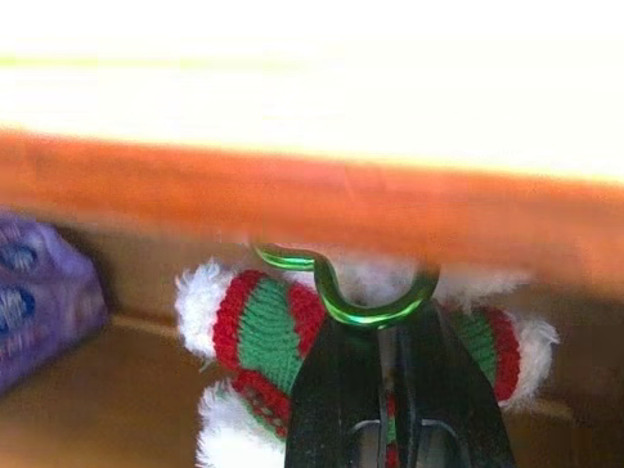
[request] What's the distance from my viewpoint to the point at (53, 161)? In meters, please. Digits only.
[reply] 0.088
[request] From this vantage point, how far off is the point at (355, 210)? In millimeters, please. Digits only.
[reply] 73
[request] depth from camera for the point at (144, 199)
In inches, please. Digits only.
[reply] 3.3
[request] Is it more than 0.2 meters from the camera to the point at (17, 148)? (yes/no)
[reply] No.
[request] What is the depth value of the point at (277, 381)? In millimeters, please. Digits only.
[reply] 109
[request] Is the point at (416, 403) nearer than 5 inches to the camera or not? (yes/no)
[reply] Yes.
